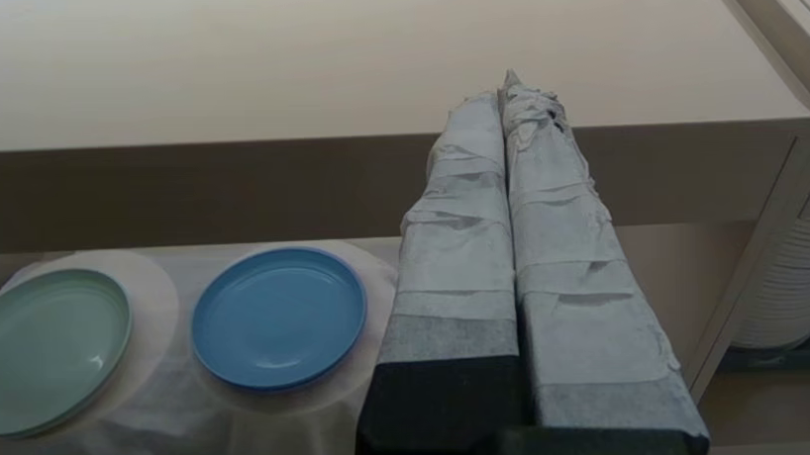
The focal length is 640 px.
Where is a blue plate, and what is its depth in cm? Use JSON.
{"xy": [281, 309], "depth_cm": 74.1}
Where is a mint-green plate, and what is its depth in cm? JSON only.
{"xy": [39, 345], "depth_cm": 71.0}
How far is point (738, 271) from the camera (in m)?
0.49
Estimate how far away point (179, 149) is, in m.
0.36
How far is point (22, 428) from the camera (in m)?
0.63
